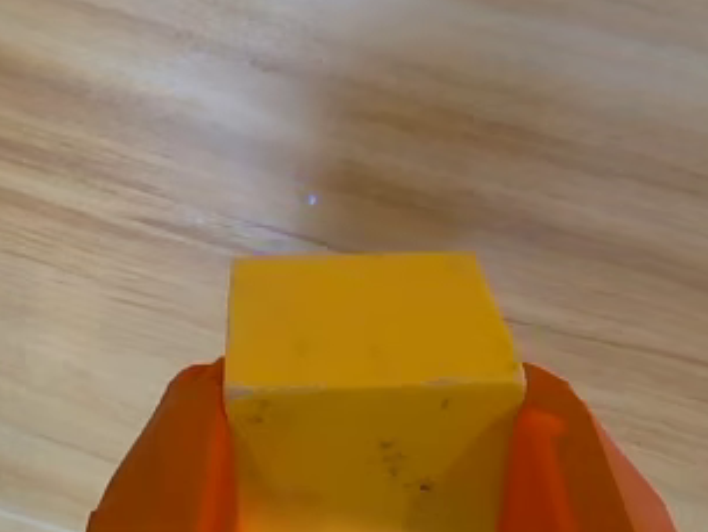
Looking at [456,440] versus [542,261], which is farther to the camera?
[542,261]

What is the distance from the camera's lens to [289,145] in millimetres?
200

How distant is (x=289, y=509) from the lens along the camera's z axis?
0.133m

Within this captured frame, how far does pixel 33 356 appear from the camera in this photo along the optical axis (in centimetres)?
22.4

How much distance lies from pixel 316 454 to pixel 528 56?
0.101 meters

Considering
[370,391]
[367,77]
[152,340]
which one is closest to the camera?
[370,391]

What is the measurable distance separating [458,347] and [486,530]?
0.031 metres

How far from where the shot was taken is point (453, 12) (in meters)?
0.188

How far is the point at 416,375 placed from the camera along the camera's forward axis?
0.123 meters

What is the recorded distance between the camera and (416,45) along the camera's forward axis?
0.190m

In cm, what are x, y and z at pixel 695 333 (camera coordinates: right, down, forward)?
(7.9, 1.6, 21.1)

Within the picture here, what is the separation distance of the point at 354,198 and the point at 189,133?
0.039 meters

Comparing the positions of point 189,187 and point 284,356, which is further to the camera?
point 189,187

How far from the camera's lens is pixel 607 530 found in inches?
4.01

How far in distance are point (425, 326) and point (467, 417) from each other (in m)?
0.015

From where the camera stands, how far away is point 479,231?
0.672ft

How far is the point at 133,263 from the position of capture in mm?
213

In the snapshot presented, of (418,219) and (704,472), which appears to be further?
(704,472)

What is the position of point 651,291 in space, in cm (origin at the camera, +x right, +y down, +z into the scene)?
(6.7, 0.6, 20.8)

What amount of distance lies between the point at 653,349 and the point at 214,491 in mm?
135

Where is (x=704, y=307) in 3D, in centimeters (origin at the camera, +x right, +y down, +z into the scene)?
(8.0, 1.0, 20.9)

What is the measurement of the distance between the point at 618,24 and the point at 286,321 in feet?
0.326

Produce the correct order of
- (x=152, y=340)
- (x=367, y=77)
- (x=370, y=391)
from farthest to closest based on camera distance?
(x=152, y=340), (x=367, y=77), (x=370, y=391)
